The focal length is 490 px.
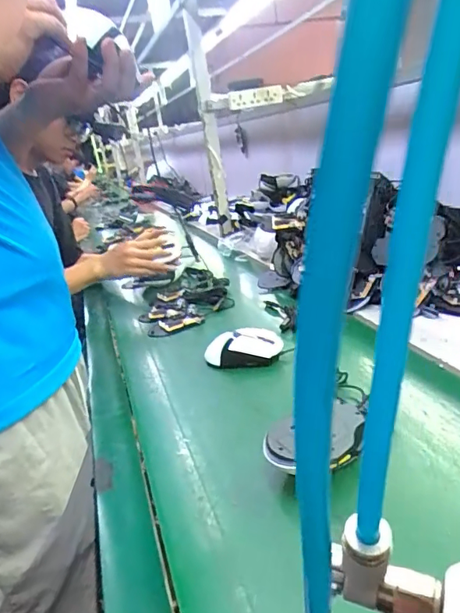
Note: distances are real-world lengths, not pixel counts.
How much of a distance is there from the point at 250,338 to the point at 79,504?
13.46 inches

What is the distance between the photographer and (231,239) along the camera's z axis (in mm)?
1754

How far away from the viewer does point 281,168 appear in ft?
8.615

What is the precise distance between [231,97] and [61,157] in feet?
4.076

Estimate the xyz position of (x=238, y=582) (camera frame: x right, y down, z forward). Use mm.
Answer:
(14, 463, 824)

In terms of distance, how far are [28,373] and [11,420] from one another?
58 millimetres

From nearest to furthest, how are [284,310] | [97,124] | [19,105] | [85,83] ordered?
[85,83]
[19,105]
[284,310]
[97,124]

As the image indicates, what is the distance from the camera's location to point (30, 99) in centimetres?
78.3

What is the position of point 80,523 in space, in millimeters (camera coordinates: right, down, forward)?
(-179, 260, 587)

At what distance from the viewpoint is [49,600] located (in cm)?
56.9

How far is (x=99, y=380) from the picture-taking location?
0.813 meters

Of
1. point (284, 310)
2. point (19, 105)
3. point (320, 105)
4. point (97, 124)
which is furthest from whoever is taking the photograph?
point (320, 105)

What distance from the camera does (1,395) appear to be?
0.527 meters

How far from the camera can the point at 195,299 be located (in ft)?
3.712

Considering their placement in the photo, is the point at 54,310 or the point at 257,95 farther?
the point at 257,95

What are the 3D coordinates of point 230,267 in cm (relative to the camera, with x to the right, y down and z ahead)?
(0.1, -11.6, 146.8)

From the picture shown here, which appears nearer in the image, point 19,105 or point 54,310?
point 54,310

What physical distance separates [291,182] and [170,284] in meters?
0.827

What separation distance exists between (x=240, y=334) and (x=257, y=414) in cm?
13.3

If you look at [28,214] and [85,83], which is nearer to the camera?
[28,214]

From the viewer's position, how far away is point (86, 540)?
59.2 centimetres

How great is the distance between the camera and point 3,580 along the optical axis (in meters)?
0.528

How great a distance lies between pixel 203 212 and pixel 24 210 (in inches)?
79.95
